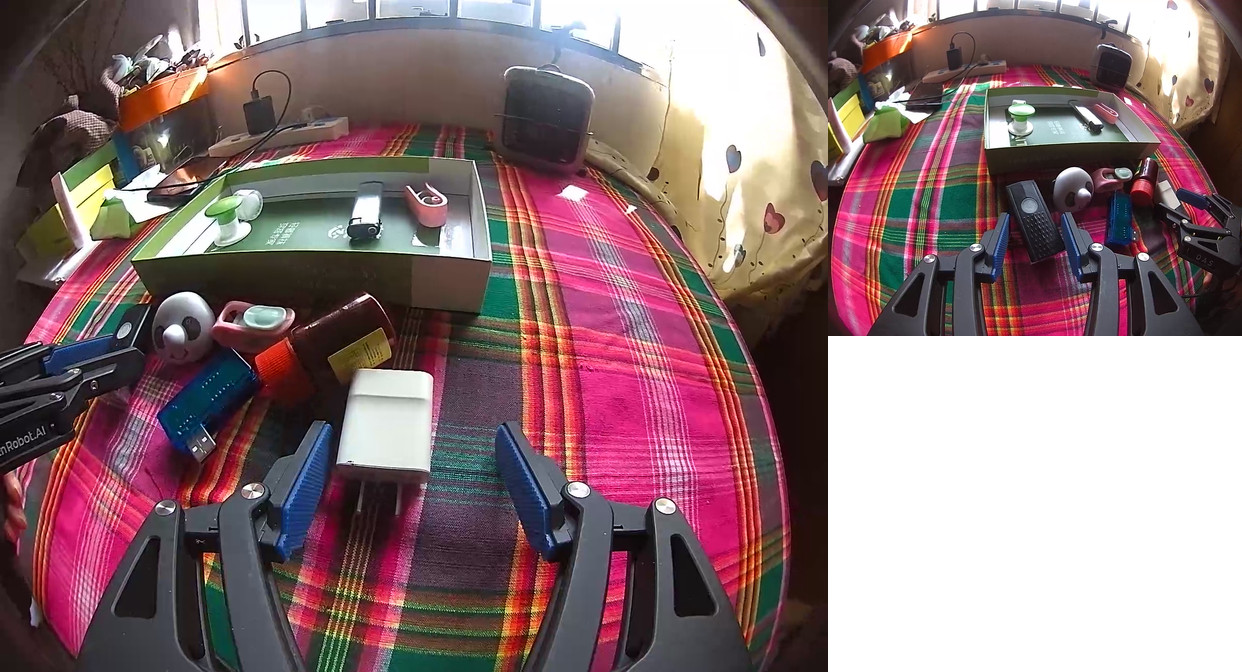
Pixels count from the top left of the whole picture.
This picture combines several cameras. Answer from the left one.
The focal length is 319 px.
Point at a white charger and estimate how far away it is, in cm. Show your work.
Location: (389, 419)
Edge pixels: (340, 438), (431, 444)
Span in pixels = √((431 - 340)² + (444 - 438)²) = 91 px
Actual span ≈ 3.2 cm
Depth = focal length · actual span / span in pixels = 319 · 3.2 / 91 = 11.2 cm
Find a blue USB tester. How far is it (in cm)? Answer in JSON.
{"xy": [207, 398], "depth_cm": 12.2}
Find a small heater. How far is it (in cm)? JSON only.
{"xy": [547, 119], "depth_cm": 27.6}
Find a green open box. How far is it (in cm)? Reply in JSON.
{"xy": [310, 274], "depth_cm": 15.8}
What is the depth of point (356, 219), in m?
0.211
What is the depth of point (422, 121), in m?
0.469
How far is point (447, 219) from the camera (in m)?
0.229
